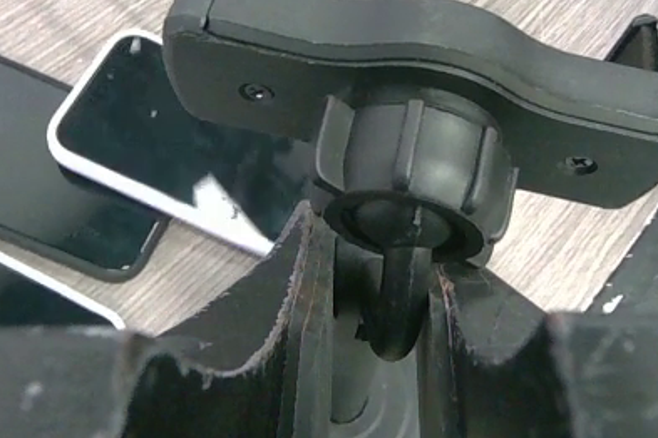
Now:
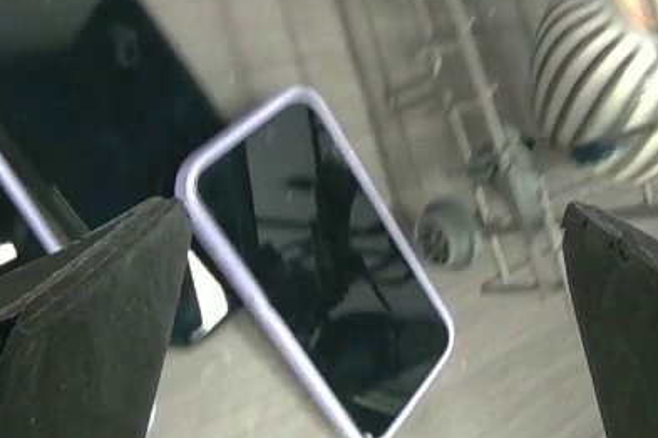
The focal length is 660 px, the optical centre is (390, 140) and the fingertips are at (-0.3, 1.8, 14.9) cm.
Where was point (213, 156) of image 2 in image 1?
[63, 114]
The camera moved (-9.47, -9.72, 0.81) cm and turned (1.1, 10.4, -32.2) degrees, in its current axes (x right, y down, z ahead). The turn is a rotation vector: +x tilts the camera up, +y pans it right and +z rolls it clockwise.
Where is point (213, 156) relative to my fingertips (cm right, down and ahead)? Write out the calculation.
Match in image 1: (63, 114)
Lens distortion: small
Corrected for the turn = (63, 114) rotated by (-1.1, -10.4, 32.2) degrees = (-24, -99)
Disparity in y = -99 - 156 = -255 px
Pixels from centre = -99 - 140 = -239 px
Depth = (focal length × move down - pixels from centre × move ahead) / disparity = (660 × (-9.72) - (-239) × 0.81) / (-255) = (-6415.2 - (-193.59)) / (-255) = -6221.61 / (-255) = 24.4 cm
Right of the camera = (x - centre x) × depth / focal length = (213 - 390) × 24.4 / 660 = -6.5 cm
Down from the camera = (y - centre y) × depth / focal length = (156 - 140) × 24.4 / 660 = 0.6 cm
From the fingertips = (right, down, depth) - fingertips = (-6.5, 0.6, 24.4) - (-0.3, 1.8, 14.9) = (-6.2, -1.2, 9.5) cm
Would closing now pinch that exact spot? no
